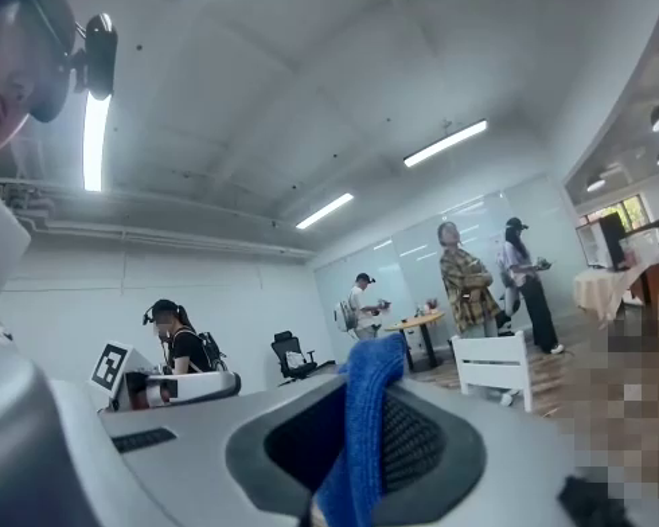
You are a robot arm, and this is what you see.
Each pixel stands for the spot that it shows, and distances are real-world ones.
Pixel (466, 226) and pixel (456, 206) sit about 0.41 meters from each other.
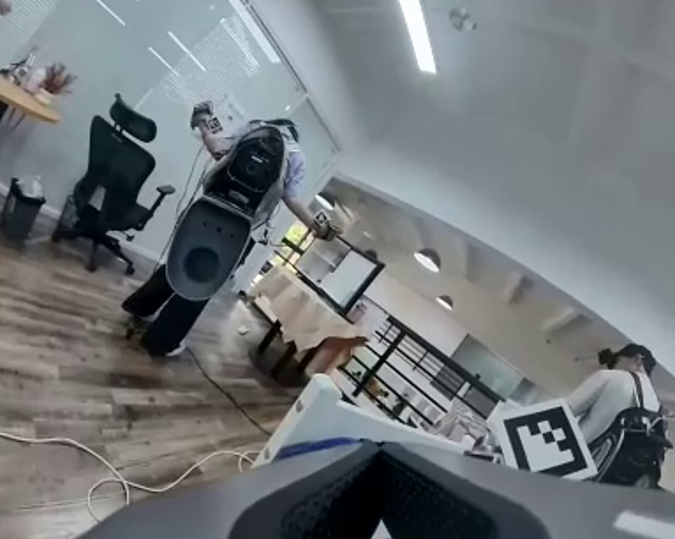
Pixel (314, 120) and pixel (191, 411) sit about 3.10 meters from each other.
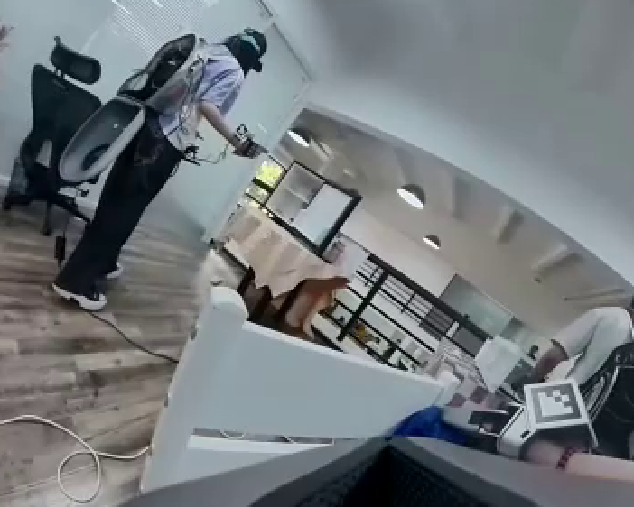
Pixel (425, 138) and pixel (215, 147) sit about 2.14 meters from each other.
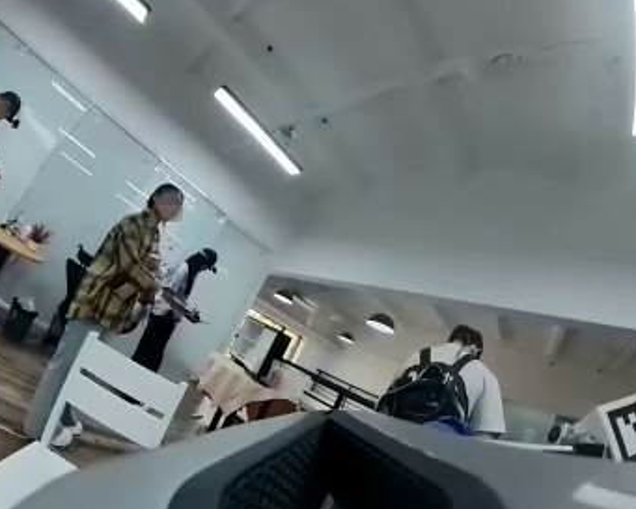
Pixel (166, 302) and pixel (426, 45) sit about 3.33 meters from each other.
